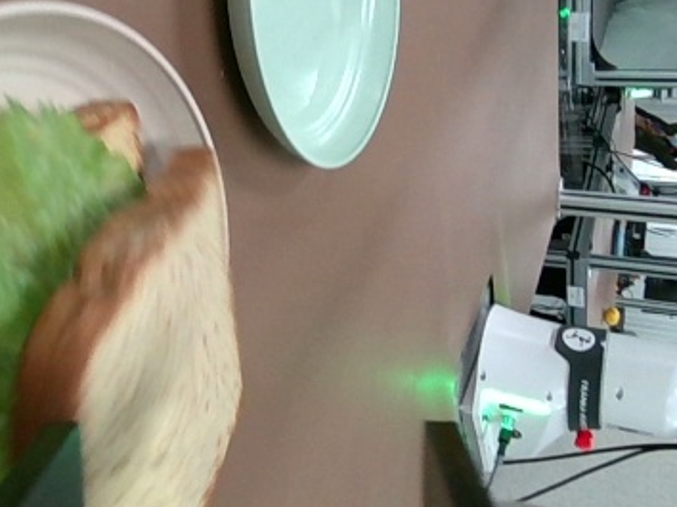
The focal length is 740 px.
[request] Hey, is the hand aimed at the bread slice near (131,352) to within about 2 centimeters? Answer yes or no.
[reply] no
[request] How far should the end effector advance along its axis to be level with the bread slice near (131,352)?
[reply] 2.6 centimeters
